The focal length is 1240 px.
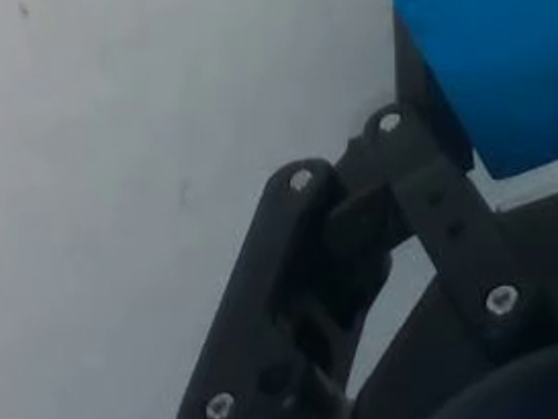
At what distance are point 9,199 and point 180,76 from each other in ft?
0.281

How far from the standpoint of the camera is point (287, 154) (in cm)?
44.1

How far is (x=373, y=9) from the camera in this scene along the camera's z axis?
1.326 feet

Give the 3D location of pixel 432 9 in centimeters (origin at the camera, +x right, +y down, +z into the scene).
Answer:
(2.5, -3.2, 19.8)

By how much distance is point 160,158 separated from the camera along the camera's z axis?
44.9 centimetres

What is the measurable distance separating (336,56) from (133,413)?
0.190 meters

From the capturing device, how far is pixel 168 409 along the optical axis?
20.51 inches

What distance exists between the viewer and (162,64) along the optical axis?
1.400 feet

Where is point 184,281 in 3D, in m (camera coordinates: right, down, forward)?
(-0.035, 0.027, 0.481)

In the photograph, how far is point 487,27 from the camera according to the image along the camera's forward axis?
0.198 meters

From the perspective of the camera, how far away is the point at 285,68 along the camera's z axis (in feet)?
1.382

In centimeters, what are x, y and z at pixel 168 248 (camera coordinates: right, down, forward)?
(-4.1, 1.4, 47.3)

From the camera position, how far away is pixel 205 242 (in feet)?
1.537

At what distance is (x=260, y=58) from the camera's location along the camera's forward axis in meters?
0.420

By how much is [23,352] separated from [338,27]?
0.643 feet
